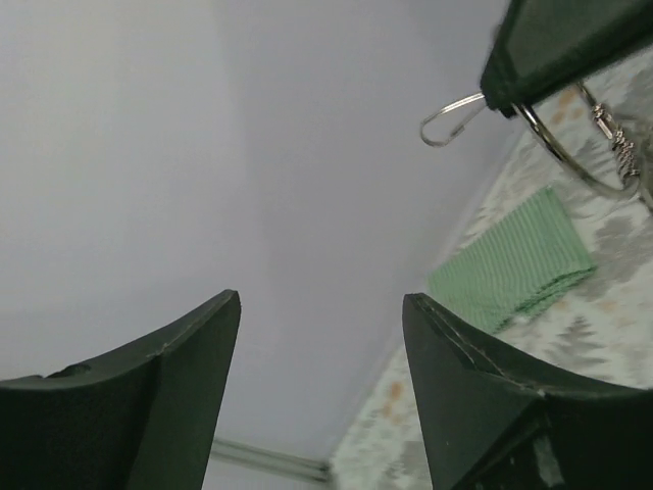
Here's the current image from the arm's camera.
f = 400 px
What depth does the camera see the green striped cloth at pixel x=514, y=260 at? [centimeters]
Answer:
61.5 centimeters.
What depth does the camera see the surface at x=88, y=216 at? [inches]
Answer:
Maybe 24.9 inches.
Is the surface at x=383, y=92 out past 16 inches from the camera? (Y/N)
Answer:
Y.
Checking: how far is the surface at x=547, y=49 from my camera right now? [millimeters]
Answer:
About 113 millimeters.
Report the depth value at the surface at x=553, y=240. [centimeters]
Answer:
Approximately 56.3 centimeters.
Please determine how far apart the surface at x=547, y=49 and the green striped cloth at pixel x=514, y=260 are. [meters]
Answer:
Best guess: 0.555 meters.
